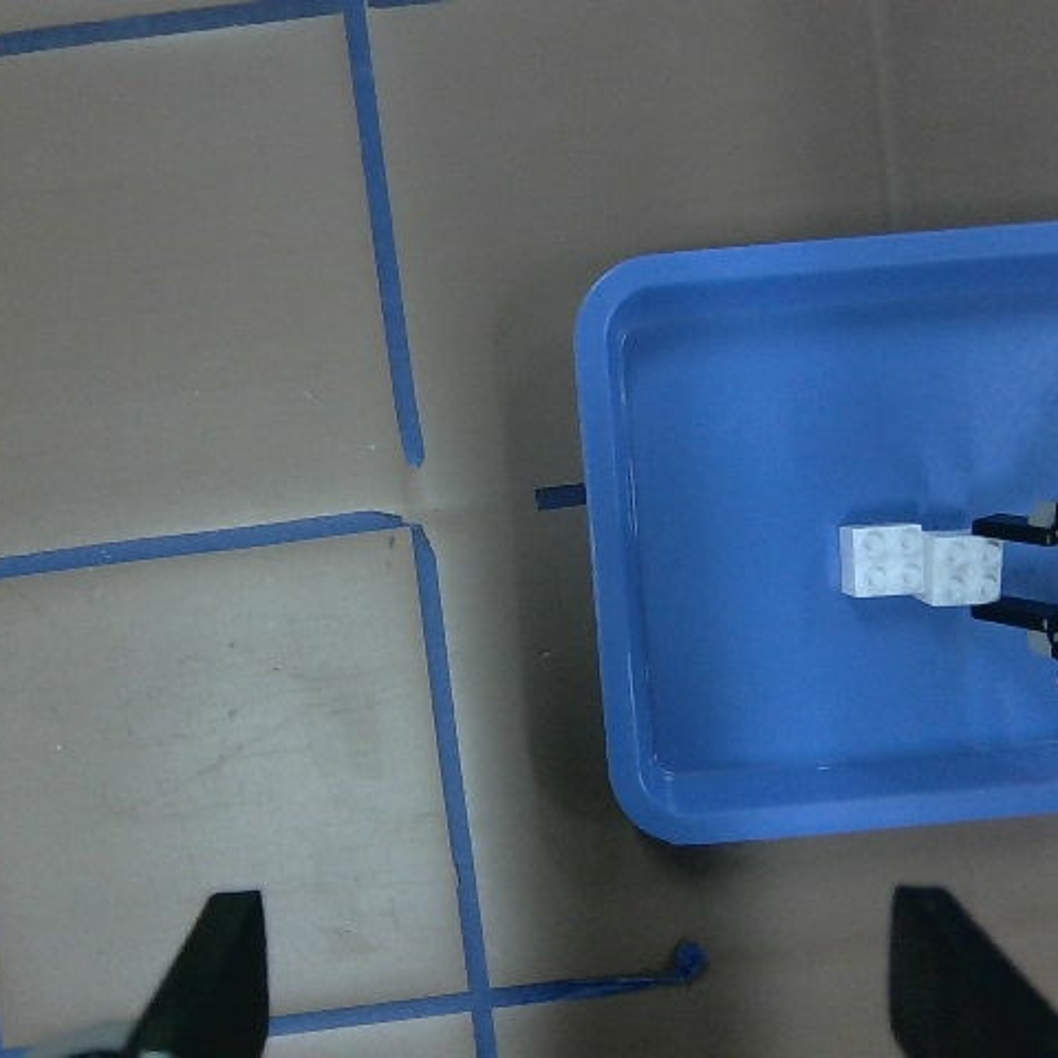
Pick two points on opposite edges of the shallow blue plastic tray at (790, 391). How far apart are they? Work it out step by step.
Physical size ~ 26.3 cm
Edges: (885, 236), (932, 820)
Size in pixels = sqrt((932 - 885)**2 + (820 - 236)**2) = 586 px
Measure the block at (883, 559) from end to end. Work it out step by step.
Physical size ~ 3.6 cm
Edges: (840, 559), (922, 559)
Size in pixels = 922 - 840 = 82 px
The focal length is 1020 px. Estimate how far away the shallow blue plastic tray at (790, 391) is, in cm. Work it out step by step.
Distance from the camera = focal length * physical size / size in pixels = 1020 * 26.3 / 586 = 45.8 cm
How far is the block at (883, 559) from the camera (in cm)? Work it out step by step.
Distance from the camera = focal length * physical size / size in pixels = 1020 * 3.6 / 82 = 44.8 cm
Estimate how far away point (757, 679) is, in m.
0.491
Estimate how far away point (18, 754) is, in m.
0.490
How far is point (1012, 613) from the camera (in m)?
0.455
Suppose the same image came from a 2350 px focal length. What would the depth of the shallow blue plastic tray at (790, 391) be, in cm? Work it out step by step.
Distance from the camera = focal length * physical size / size in pixels = 2350 * 26.3 / 586 = 105.5 cm
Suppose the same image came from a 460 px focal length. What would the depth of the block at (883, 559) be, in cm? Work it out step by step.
Distance from the camera = focal length * physical size / size in pixels = 460 * 3.6 / 82 = 20.2 cm
